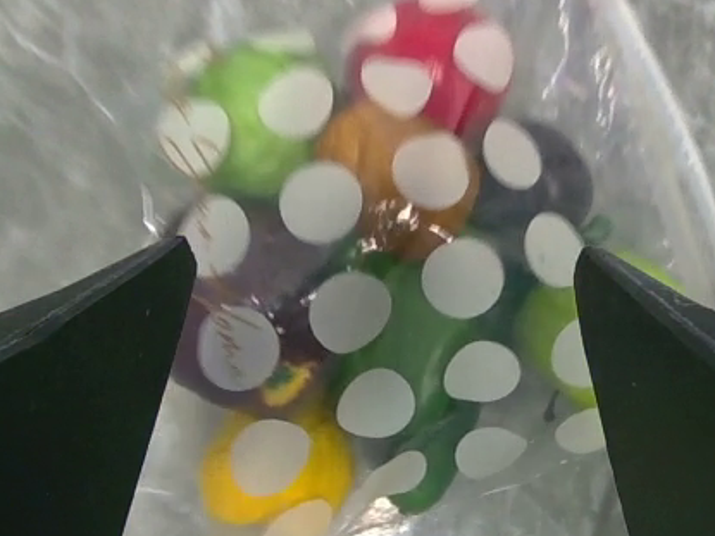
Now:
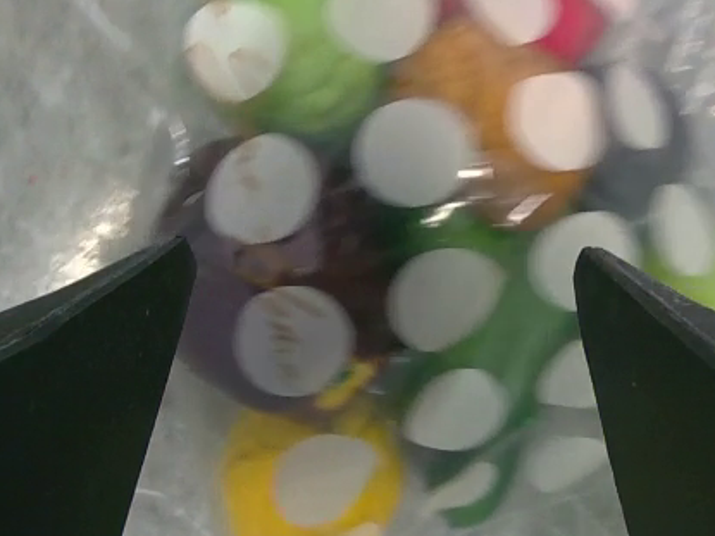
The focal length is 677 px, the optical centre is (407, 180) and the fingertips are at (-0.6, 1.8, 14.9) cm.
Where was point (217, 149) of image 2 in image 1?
[184, 210]
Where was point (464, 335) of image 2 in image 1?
[372, 341]
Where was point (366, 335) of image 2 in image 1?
[295, 343]
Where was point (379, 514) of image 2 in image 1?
[329, 494]
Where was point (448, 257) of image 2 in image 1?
[352, 281]
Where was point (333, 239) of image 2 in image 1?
[267, 272]
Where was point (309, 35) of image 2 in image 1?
[248, 123]
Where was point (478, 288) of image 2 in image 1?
[380, 304]
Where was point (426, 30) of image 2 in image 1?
[331, 112]
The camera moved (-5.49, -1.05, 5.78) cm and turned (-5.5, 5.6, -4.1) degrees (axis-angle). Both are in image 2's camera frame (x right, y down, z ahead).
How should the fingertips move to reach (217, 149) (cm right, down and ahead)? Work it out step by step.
In image 1: (184, 210)
Lens distortion: small
Corrected for the turn = (184, 210) rotated by (5.5, -5.6, 4.1) degrees = (108, 126)
Parallax in x = 108 − 217 = -109 px
Pixels from centre = 108 − 407 = -299 px
Depth = (focal length × move right − pixels from centre × move ahead) ÷ parallax = (677 × (-5.49) − (-299) × 5.78) ÷ (-109) = (-3716.73 − (-1728.22)) ÷ (-109) = -1988.51 ÷ (-109) = 18.2 cm
Right of the camera = (x − centre x) × depth ÷ focal length = (217 − 407) × 18.2 ÷ 677 = -5.1 cm
Down from the camera = (y − centre y) × depth ÷ focal length = (149 − 180) × 18.2 ÷ 677 = -0.8 cm
Offset = (right, down, depth) − fingertips = (-5.1, -0.8, 18.2) − (-0.6, 1.8, 14.9) = (-4.5, -2.6, 3.3) cm
Is that point where the fingertips would close? no
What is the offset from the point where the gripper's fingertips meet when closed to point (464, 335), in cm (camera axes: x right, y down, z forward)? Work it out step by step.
In image 1: (372, 341)
Lens distortion: small
Corrected for the turn = (372, 341) rotated by (5.5, -5.6, 4.1) degrees = (297, 270)
Parallax in x = 297 − 464 = -167 px
Pixels from centre = 297 − 407 = -110 px
Depth = (focal length × move right − pixels from centre × move ahead) ÷ parallax = (677 × (-5.49) − (-110) × 5.78) ÷ (-167) = (-3716.73 − (-635.8)) ÷ (-167) = -3080.93 ÷ (-167) = 18.4 cm
Right of the camera = (x − centre x) × depth ÷ focal length = (464 − 407) × 18.4 ÷ 677 = 1.5 cm
Down from the camera = (y − centre y) × depth ÷ focal length = (335 − 180) × 18.4 ÷ 677 = 4.2 cm
Offset = (right, down, depth) − fingertips = (1.5, 4.2, 18.4) − (-0.6, 1.8, 14.9) = (2.1, 2.4, 3.5) cm
Is that point where the fingertips would close? no
